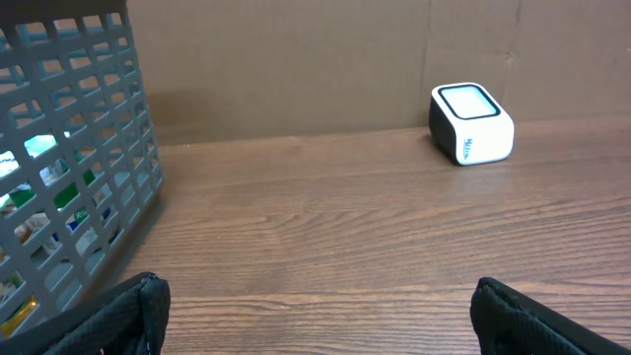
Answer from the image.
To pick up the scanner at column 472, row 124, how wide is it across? Probably around 11.6 centimeters.
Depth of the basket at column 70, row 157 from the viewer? 24.7 centimeters, roughly.
